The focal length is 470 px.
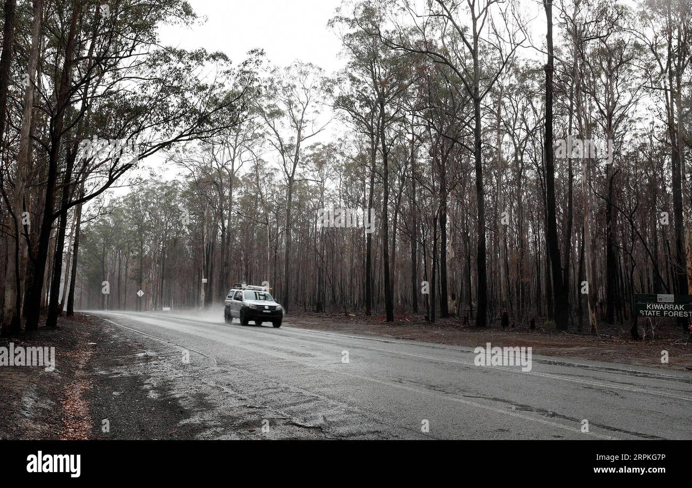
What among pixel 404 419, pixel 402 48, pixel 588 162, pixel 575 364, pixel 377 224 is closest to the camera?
pixel 404 419

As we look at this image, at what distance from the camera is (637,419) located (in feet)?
17.9

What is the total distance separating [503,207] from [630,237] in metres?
9.04

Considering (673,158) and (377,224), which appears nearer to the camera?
(673,158)

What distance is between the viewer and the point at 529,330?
65.8 ft

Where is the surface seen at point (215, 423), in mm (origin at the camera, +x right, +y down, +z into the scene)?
(-1501, 2066, 5406)

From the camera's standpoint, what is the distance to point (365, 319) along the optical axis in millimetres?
28781

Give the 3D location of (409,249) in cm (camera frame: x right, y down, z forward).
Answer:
(739, 62, 5519)

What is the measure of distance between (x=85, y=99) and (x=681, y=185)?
80.9 feet

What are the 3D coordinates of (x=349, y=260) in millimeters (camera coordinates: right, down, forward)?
(502, 2073, 59156)

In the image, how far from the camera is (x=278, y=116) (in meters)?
40.2

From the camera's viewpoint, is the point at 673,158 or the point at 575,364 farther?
the point at 673,158

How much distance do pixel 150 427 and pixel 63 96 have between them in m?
11.4

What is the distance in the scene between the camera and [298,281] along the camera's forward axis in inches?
2386

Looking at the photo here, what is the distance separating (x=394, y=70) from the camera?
2888 centimetres

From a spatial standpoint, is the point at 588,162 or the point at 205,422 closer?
the point at 205,422

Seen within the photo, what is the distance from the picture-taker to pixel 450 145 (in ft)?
94.9

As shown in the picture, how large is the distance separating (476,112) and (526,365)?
15325 millimetres

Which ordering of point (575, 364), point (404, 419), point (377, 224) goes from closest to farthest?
point (404, 419) < point (575, 364) < point (377, 224)

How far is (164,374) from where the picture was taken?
9016mm

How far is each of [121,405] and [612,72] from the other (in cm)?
2629

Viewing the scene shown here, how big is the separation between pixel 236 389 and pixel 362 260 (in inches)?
1816

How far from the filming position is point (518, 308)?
3697cm
